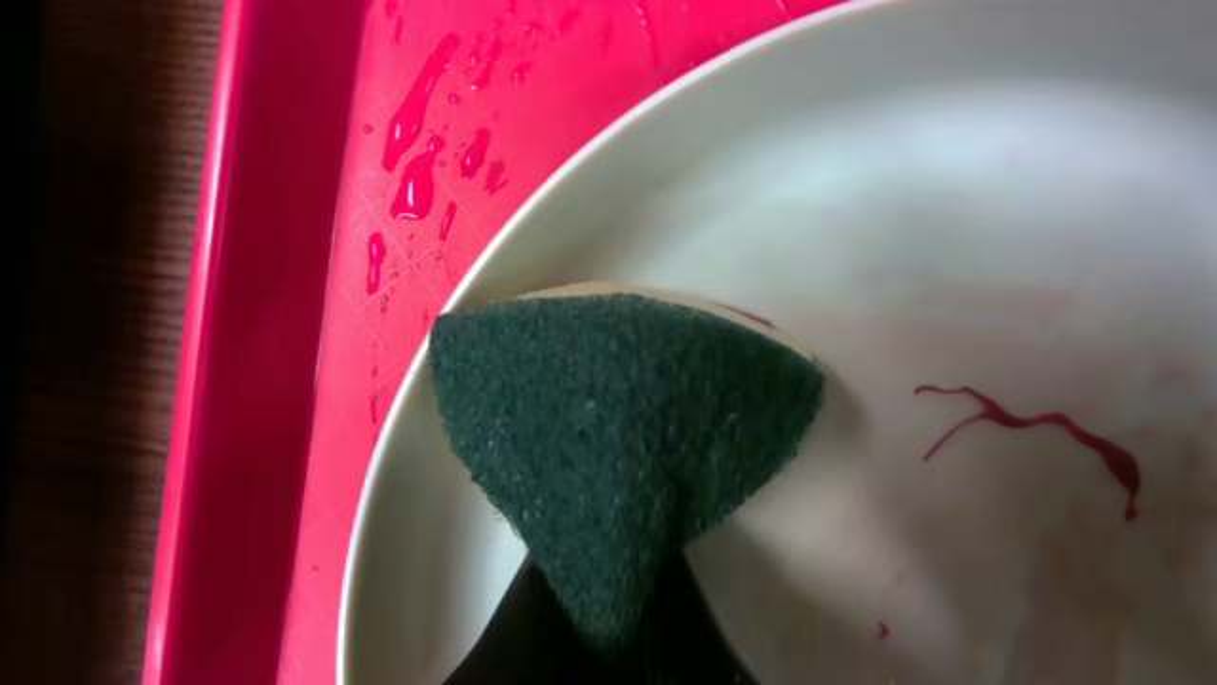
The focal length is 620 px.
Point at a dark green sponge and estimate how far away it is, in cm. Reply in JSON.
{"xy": [628, 429], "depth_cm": 7.4}
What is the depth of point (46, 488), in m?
0.110
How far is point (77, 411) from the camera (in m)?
0.109
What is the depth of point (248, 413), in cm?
9.5
